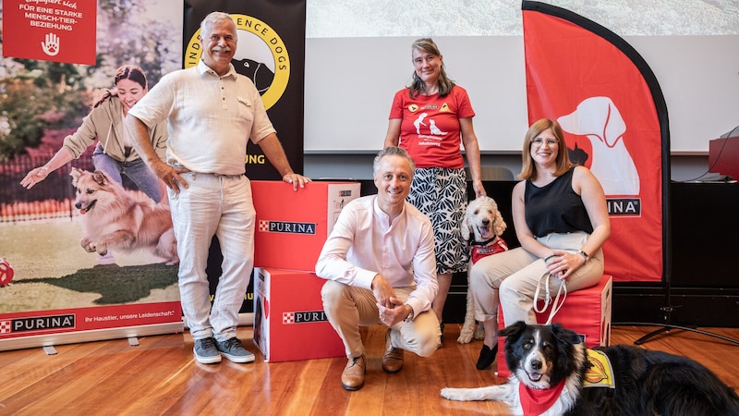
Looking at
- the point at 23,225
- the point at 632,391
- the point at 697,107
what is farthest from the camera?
the point at 697,107

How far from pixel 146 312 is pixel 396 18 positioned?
2.78m

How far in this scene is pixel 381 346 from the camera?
309 centimetres

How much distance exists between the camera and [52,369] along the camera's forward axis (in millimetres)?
2627

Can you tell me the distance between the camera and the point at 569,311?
243 centimetres

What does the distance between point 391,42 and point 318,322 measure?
2453 millimetres

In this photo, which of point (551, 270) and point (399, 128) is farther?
point (399, 128)

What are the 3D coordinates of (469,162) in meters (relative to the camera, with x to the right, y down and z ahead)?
(0.57, -0.26, 3.21)

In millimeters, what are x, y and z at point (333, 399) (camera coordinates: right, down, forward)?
(-145, 779, 2287)

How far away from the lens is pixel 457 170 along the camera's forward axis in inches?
123

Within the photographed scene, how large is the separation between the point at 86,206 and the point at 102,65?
77cm

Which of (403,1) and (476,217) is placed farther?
(403,1)

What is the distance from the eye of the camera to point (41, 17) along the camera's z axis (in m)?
2.83

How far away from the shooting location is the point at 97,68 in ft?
9.89

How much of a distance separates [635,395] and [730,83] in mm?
3275

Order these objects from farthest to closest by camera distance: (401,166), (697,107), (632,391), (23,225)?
1. (697,107)
2. (23,225)
3. (401,166)
4. (632,391)

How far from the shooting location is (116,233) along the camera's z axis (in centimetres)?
312

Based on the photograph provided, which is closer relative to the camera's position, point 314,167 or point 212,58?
point 212,58

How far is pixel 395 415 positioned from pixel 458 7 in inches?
128

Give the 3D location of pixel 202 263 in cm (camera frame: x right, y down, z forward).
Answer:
(-82, 28, 278)

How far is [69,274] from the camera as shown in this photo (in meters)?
3.02

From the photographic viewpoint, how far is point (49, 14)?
2848mm

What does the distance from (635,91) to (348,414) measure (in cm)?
253
